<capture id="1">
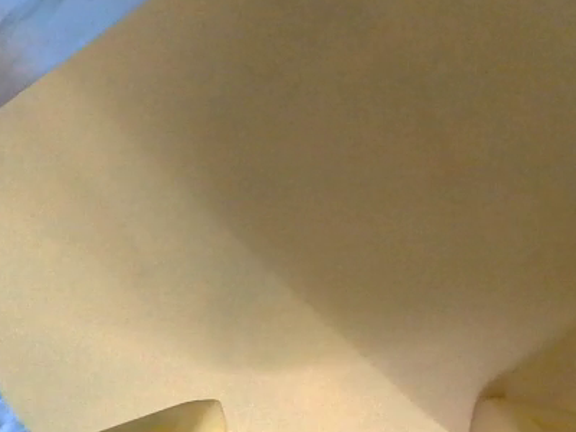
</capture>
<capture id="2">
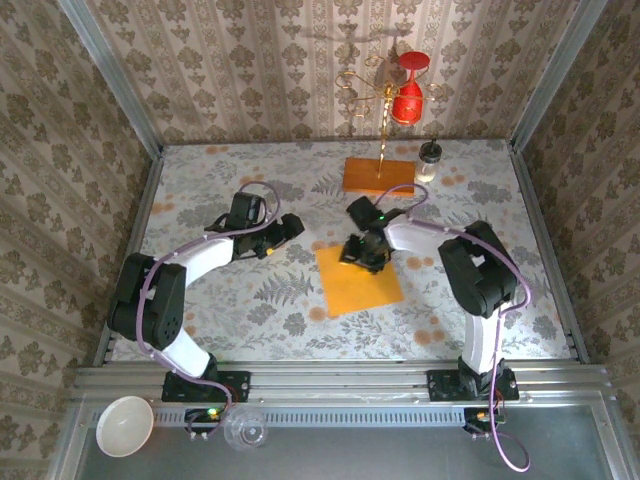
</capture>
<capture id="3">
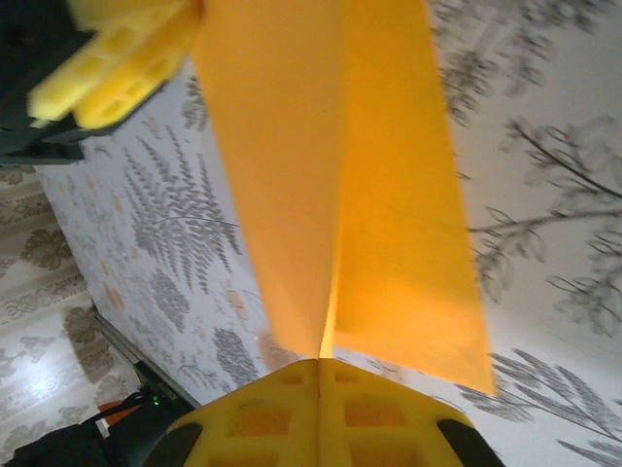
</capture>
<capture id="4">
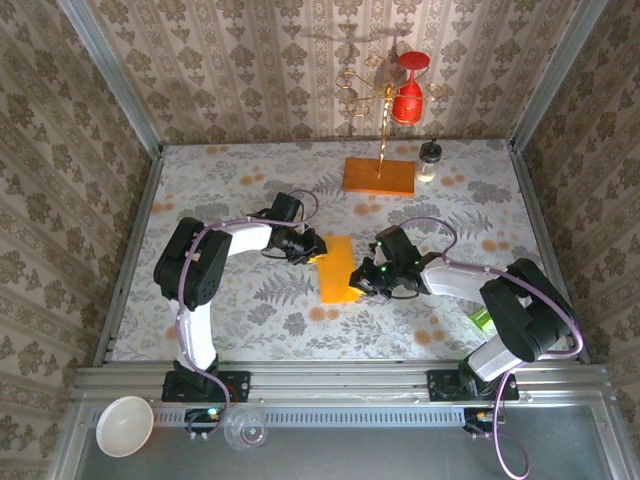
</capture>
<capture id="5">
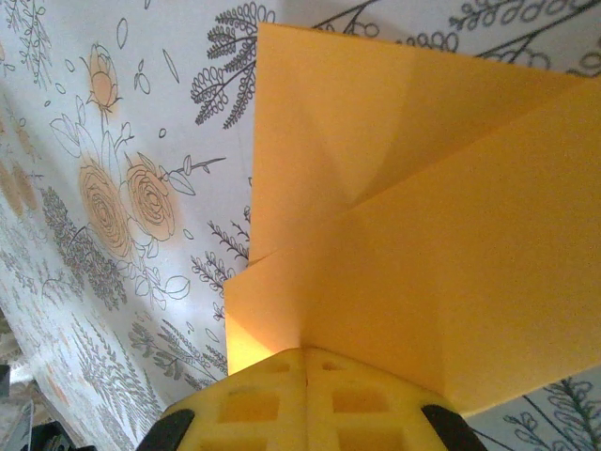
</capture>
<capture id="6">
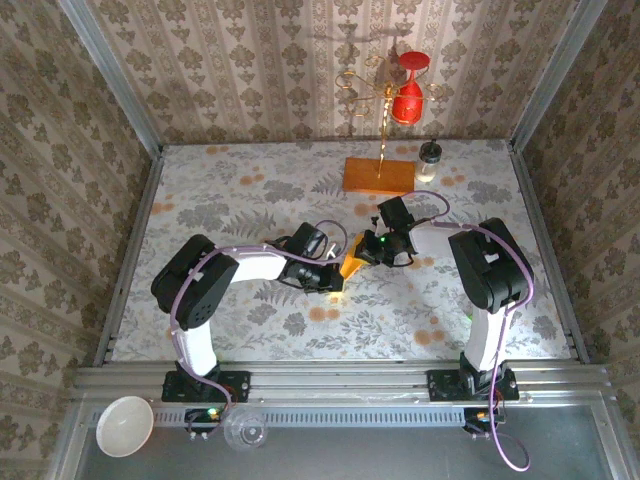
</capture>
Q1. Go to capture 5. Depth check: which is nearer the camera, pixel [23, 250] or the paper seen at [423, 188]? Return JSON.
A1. {"estimate": "paper seen at [423, 188]"}

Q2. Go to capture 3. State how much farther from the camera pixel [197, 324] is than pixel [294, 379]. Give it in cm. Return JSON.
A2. {"estimate_cm": 18.5}

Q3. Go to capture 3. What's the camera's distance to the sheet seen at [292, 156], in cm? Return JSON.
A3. {"estimate_cm": 12.6}

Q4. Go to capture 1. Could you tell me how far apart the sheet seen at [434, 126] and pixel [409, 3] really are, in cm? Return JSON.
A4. {"estimate_cm": 1.5}

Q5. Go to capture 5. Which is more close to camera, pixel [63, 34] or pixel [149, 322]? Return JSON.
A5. {"estimate": "pixel [63, 34]"}

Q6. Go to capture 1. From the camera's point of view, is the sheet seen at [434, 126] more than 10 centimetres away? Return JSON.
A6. {"estimate": false}

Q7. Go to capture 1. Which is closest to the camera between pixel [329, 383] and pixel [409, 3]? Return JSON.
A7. {"estimate": "pixel [409, 3]"}

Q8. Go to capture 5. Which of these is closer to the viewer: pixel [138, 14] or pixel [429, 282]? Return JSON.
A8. {"estimate": "pixel [429, 282]"}

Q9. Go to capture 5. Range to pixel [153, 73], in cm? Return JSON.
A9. {"estimate_cm": 9.3}

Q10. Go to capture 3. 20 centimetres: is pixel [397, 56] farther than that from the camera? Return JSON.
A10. {"estimate": false}

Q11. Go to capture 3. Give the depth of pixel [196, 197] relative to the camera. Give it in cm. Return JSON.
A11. {"estimate_cm": 19.1}

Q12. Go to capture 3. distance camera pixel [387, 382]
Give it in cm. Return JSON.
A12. {"estimate_cm": 7.6}

